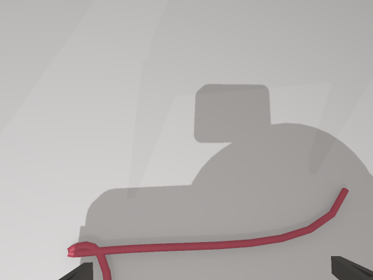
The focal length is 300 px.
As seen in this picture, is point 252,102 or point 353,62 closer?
point 252,102

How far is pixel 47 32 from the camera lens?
0.682 feet

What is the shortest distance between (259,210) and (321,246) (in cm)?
3.9

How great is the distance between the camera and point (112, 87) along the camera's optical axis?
7.68 inches

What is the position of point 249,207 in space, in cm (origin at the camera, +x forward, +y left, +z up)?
(17.2, -3.6, -3.9)

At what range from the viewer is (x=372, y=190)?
0.185 metres

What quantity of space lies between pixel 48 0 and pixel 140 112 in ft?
0.375

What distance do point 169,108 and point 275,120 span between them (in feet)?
0.230

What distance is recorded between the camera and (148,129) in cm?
18.5

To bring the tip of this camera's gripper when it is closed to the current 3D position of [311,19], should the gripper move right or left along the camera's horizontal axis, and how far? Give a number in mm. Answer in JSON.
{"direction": "right", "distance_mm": 91}

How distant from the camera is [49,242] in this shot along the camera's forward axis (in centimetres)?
15.2

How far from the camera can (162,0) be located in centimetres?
23.4

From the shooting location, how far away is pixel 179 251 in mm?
157

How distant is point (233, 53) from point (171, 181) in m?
0.107

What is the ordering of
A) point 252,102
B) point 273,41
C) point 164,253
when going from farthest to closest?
point 273,41 → point 252,102 → point 164,253

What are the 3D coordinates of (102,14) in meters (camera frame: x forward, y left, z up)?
(0.221, 0.061, 0.091)

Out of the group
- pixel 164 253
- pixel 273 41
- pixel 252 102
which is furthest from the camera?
pixel 273 41

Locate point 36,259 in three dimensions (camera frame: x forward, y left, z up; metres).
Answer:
(0.148, 0.073, -0.058)

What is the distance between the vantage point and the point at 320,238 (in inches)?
6.64

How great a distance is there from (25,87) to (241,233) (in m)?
0.156

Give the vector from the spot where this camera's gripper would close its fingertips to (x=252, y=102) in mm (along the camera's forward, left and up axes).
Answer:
(84, -34, 76)

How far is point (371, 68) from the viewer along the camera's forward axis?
22.9 cm

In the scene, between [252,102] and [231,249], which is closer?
[231,249]

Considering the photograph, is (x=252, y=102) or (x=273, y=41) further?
(x=273, y=41)

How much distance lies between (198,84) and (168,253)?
10.9cm

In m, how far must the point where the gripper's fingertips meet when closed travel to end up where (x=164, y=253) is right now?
0.043
